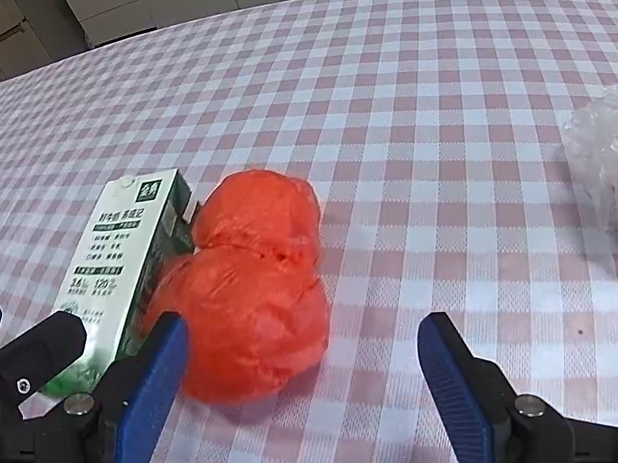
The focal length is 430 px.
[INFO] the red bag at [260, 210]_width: 0.05 m
